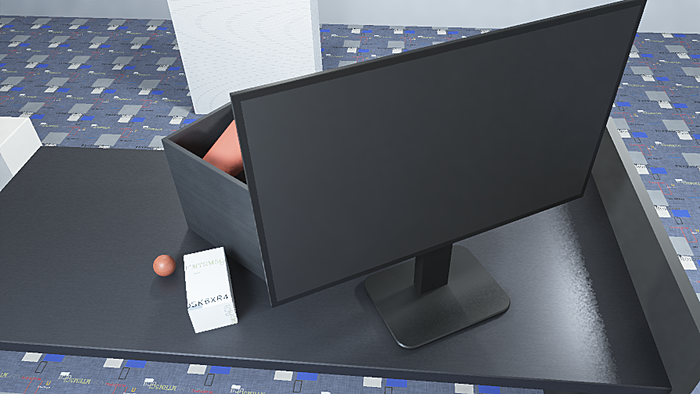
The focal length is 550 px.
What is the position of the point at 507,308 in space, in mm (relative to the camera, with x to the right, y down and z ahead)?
(269, 190, 940)

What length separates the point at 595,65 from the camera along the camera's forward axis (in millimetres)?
781

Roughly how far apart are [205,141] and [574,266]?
0.732 meters

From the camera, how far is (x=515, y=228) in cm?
109.8

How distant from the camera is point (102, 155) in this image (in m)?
1.330

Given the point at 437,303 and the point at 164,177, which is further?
the point at 164,177

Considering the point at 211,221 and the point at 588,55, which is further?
the point at 211,221

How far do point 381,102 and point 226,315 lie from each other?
0.475m

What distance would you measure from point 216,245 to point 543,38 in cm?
70.0

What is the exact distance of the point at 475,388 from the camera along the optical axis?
5.107 feet

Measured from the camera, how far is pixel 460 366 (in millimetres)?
869

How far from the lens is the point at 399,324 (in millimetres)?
921

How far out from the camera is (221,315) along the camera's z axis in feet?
3.020

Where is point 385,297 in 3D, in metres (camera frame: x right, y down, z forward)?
(0.062, 0.176, 0.964)

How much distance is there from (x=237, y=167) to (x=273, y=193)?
1.096ft

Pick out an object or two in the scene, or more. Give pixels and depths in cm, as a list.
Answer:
- monitor (427, 162): 75.9 cm
- ball (164, 265): 100.5 cm
- box (209, 290): 92.3 cm

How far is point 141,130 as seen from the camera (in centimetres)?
260.6

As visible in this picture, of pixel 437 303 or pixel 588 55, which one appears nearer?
pixel 588 55
